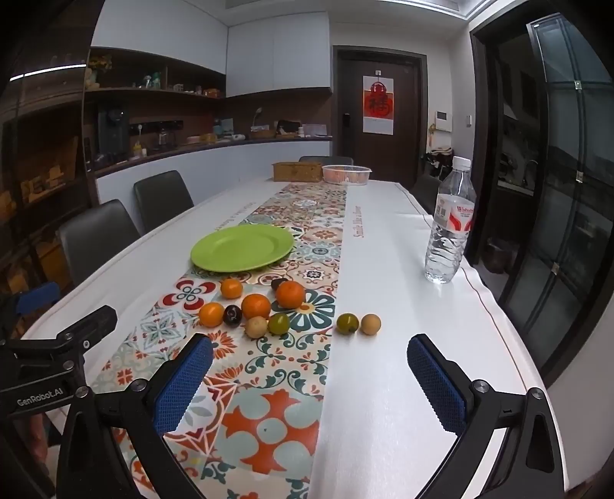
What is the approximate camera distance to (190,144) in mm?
1620

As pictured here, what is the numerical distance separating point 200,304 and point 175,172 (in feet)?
4.017

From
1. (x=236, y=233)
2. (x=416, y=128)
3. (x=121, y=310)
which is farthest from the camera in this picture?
(x=416, y=128)

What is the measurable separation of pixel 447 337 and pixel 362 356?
4.98 inches

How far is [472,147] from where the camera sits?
4.841 ft

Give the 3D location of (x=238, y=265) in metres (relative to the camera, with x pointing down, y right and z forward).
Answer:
(0.002, -0.131, 0.415)

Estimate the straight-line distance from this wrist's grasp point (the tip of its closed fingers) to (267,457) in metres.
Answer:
0.138

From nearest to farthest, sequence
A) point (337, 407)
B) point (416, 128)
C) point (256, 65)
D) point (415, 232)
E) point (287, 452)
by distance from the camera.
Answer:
point (287, 452) < point (337, 407) < point (415, 232) < point (256, 65) < point (416, 128)

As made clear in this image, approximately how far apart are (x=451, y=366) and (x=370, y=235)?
509 mm

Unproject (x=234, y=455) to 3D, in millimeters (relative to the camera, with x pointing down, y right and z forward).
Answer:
(169, -68, 150)

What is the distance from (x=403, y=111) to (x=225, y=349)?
2.684m

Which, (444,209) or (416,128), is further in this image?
(416,128)

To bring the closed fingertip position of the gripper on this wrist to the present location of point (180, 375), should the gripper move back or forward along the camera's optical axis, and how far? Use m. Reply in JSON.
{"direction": "back", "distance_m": 0.055}

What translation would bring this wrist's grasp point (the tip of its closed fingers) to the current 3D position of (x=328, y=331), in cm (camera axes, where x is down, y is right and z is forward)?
(5.0, 2.2, 16.5)

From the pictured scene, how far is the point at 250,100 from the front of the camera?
1.986 metres

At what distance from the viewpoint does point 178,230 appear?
61.7 centimetres

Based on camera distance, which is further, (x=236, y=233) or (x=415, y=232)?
(x=415, y=232)

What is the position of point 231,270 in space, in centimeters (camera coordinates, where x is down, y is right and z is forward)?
(1.0, -13.5, 38.8)

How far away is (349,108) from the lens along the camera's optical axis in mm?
2093

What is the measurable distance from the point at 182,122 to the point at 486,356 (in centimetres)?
245.7

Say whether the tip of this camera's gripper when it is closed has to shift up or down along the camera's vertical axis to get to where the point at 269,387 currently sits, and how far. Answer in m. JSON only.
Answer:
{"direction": "down", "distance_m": 0.092}

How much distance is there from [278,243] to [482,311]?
415 millimetres

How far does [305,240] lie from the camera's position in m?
0.539

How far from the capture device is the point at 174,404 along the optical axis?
65 millimetres

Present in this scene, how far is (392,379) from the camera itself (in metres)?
0.226

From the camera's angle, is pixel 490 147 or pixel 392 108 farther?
pixel 392 108

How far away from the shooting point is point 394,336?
28.2cm
